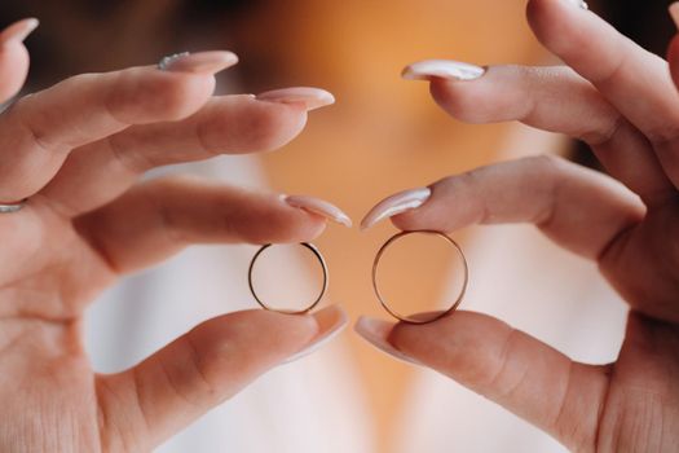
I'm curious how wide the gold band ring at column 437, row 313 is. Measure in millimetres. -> Close to 21 mm.
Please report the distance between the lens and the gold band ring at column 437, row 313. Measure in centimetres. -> Estimated at 25.3 cm.
